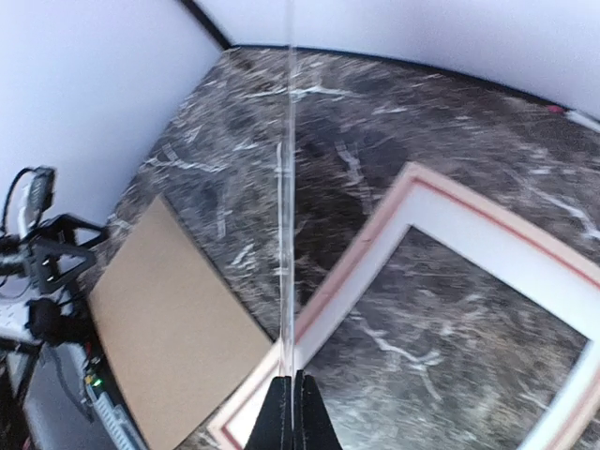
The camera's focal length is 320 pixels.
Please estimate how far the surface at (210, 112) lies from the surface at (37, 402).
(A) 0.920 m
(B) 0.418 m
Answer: (A)
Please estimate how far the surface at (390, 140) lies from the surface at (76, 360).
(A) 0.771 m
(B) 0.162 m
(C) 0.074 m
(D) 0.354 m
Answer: (A)
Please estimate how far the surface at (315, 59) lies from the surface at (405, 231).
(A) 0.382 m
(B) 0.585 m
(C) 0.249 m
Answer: (A)
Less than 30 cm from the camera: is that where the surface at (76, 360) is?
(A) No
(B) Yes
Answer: (A)
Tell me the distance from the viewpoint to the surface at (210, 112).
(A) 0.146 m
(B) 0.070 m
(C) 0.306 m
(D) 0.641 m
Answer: (D)
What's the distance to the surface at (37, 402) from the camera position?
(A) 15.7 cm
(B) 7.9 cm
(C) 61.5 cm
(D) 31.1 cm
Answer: (C)
